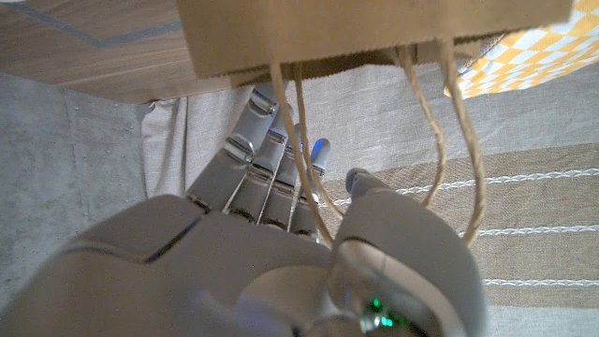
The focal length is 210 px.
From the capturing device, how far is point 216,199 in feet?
0.302

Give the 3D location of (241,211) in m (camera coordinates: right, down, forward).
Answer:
(-0.030, 0.016, 0.100)

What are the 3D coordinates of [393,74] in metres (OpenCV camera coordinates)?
(0.213, -0.221, 0.491)

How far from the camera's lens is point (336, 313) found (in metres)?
0.056

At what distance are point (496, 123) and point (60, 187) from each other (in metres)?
0.927

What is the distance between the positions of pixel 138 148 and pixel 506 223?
37.01 inches

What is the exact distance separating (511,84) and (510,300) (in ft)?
1.449

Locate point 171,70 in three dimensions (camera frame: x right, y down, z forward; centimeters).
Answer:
(-26.5, -19.6, 41.9)

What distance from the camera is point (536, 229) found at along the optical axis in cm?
44.7

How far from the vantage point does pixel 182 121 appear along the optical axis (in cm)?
58.2

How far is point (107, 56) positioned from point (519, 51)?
57.6 cm

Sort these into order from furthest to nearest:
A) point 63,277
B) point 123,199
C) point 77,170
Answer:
point 123,199 → point 77,170 → point 63,277

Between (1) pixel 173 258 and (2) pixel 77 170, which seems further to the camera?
(2) pixel 77 170

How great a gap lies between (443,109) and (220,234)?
549mm

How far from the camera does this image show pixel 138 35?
0.997 ft

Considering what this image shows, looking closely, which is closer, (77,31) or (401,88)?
(77,31)

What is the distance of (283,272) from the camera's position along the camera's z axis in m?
0.061

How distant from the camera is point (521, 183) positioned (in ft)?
1.465

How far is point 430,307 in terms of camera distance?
46 mm

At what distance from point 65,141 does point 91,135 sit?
0.173ft

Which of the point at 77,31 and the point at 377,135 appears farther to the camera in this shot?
the point at 377,135

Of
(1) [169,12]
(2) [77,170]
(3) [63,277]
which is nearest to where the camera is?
(3) [63,277]

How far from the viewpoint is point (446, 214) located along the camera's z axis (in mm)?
478
